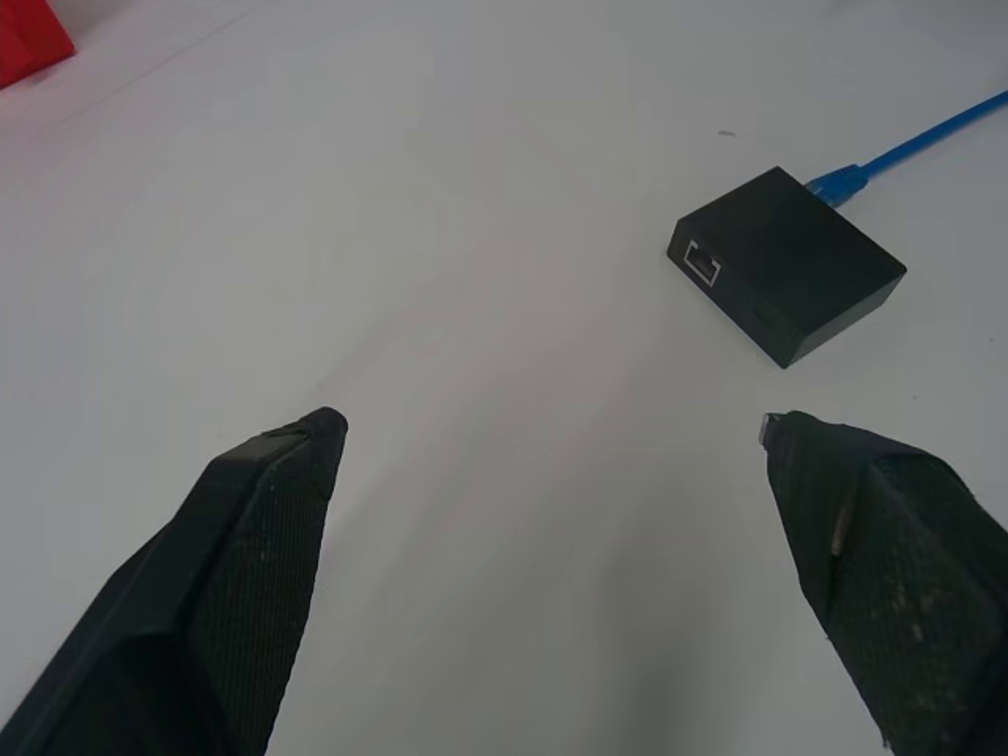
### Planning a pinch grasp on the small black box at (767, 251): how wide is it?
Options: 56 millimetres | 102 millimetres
56 millimetres

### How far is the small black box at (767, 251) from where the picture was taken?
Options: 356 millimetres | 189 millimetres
189 millimetres

